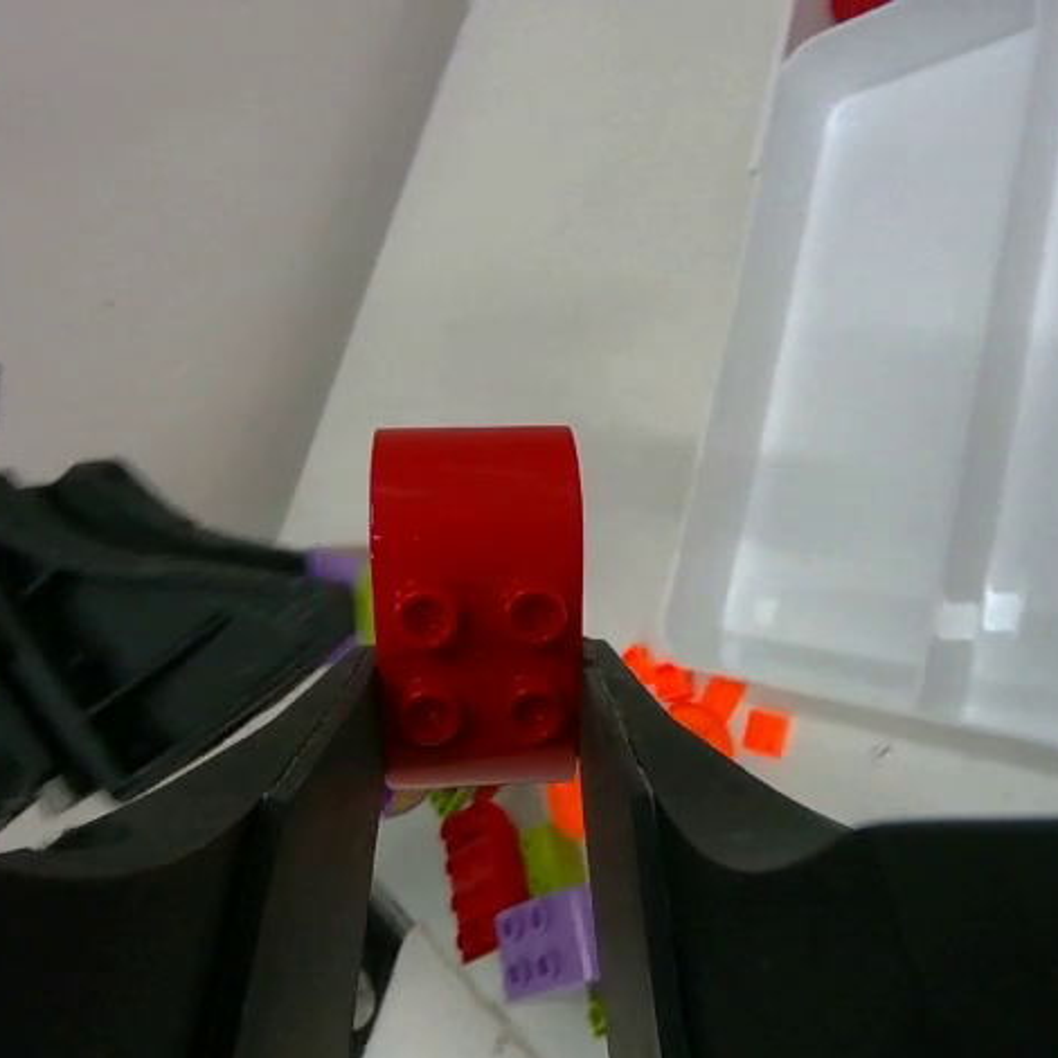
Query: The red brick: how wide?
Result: 0.031m.
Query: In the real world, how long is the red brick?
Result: 0.056m.
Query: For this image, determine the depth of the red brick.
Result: 0.133m.
